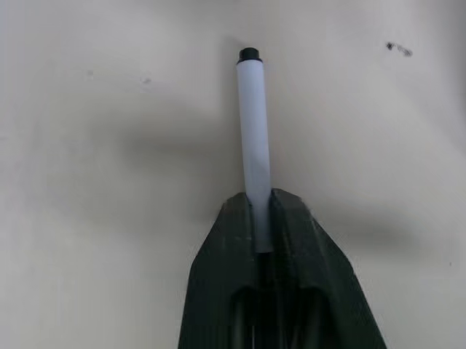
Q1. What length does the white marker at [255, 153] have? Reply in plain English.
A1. That's around 6.1 cm.

